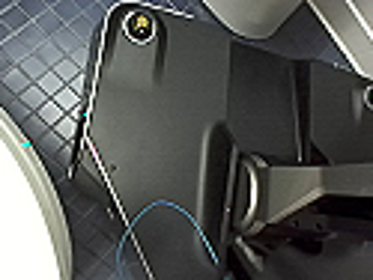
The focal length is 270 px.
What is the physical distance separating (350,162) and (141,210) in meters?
0.449

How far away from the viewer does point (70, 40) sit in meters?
0.685

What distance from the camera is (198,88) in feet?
1.551

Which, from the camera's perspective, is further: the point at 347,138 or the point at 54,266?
the point at 347,138

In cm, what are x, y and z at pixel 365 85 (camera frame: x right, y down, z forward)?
(40.5, -12.5, 59.9)

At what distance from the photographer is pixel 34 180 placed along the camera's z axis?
0.842 feet

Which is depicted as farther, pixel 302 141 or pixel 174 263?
pixel 302 141

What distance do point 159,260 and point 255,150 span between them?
270 mm

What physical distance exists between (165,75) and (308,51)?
2.189 feet

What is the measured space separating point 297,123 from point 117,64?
1.241 ft

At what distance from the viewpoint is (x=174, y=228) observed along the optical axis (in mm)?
414

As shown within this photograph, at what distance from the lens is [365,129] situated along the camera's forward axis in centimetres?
58.3

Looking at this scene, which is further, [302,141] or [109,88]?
[302,141]

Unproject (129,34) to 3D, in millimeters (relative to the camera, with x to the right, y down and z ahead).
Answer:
(-92, -171, 438)

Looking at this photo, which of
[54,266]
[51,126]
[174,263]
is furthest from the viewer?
[51,126]

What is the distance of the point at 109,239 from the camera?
678mm

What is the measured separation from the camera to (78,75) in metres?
0.684

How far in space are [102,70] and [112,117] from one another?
78 mm

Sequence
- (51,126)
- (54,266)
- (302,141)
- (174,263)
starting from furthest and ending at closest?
1. (51,126)
2. (302,141)
3. (174,263)
4. (54,266)

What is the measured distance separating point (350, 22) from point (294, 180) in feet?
2.760

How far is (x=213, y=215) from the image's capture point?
0.431 meters

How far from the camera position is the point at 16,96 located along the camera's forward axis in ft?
2.099

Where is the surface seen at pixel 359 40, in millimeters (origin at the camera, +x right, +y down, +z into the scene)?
(600, -347, 922)
